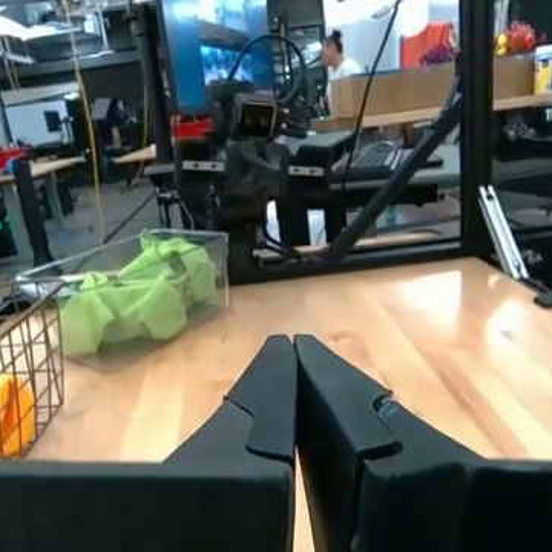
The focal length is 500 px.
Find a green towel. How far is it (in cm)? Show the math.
Pixel: (131, 305)
Opposite edges: (63, 351), (205, 253)
Size in pixels = √((205 - 63)² + (351 - 253)²) = 173 px
Physical size ≈ 20.9 cm
Distance = focal length × physical size / size in pixels = 500 × 20.9 / 173 = 60.4 cm
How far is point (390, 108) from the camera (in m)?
2.34
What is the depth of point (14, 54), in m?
5.22
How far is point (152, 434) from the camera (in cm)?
43.2
